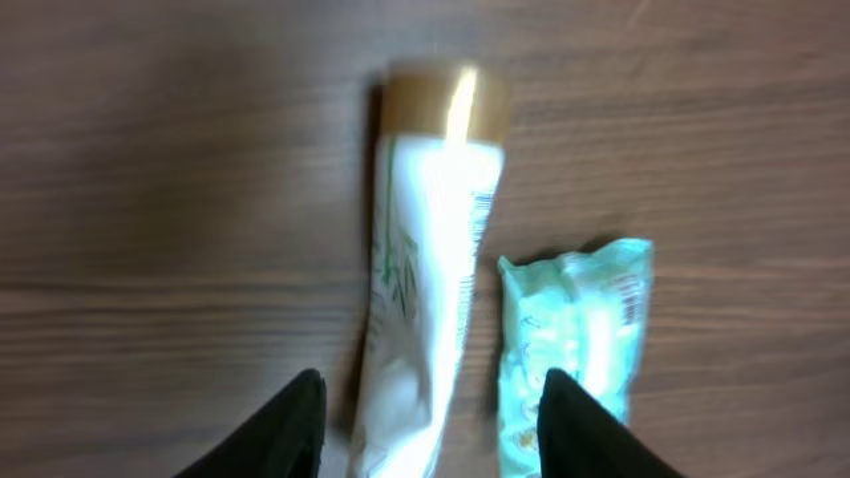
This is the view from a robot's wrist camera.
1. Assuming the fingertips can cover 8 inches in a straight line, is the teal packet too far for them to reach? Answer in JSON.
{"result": false}
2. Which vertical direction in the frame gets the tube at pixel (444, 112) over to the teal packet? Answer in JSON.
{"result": "down"}
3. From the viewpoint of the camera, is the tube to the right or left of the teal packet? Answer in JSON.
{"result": "left"}
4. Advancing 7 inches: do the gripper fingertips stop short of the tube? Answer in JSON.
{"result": false}
